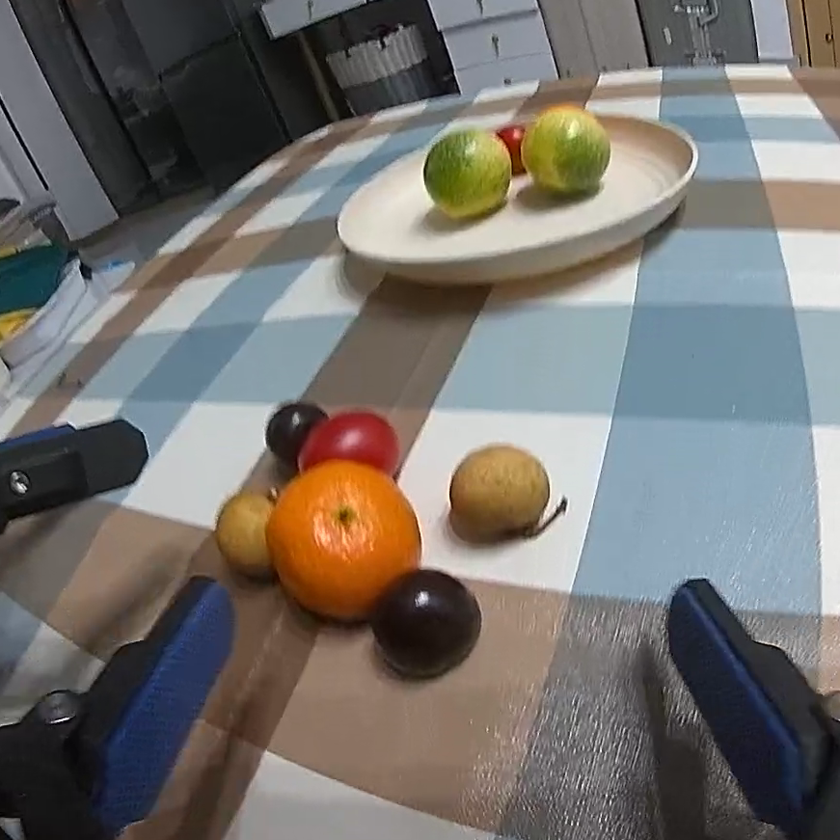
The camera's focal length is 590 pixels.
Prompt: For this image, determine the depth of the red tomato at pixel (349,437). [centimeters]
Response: Approximately 17.6 cm.

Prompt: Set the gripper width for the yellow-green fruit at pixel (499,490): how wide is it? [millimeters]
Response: Approximately 27 mm.

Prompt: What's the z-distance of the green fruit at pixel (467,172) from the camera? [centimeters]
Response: Approximately 28.5 cm.

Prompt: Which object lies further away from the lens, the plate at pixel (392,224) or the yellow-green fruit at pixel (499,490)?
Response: The plate.

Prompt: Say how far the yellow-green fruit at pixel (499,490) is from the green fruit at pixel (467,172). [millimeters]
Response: Approximately 200 mm.

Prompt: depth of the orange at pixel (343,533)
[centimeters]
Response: Approximately 14.3 cm.

